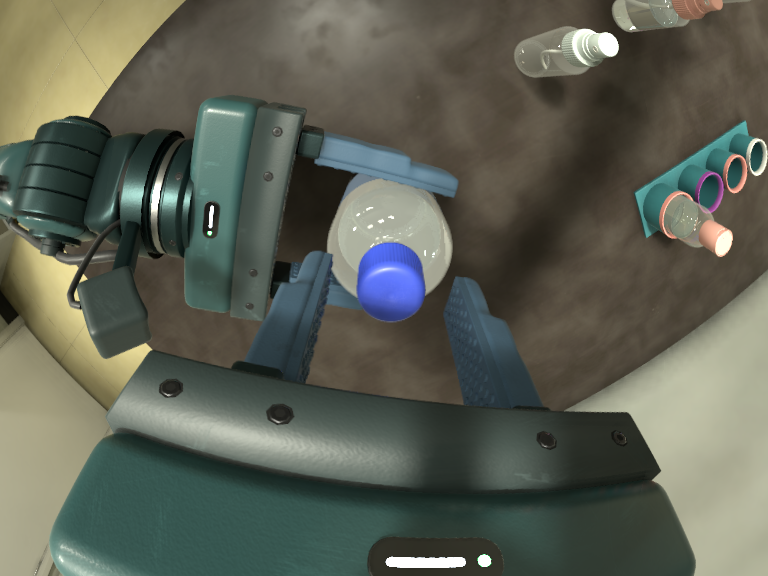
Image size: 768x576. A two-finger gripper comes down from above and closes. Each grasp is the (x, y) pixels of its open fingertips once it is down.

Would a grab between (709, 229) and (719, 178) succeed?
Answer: No

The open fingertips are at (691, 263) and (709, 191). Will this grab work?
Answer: Yes

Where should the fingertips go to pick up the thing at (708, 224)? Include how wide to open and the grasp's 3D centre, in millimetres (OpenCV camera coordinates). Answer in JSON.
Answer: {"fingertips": [[690, 251], [710, 206]], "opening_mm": 45, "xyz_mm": [272, -51, 223]}

